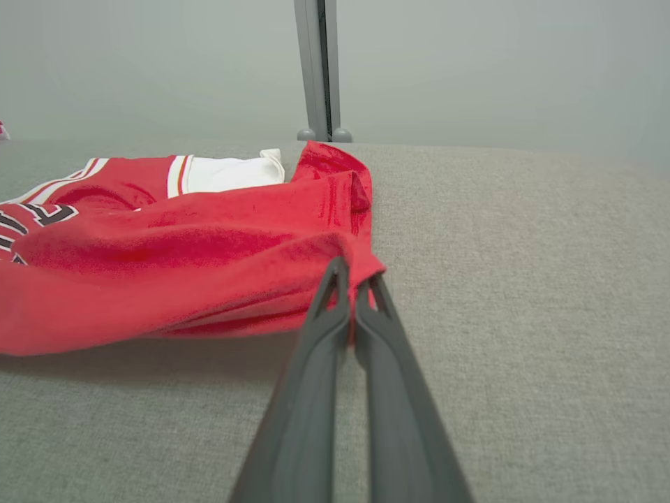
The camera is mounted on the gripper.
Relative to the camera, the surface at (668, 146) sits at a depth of 56.6 cm.
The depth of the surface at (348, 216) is 23.6 cm.
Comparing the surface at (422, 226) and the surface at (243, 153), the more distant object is the surface at (243, 153).
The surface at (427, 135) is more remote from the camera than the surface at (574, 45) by 15.6 cm.
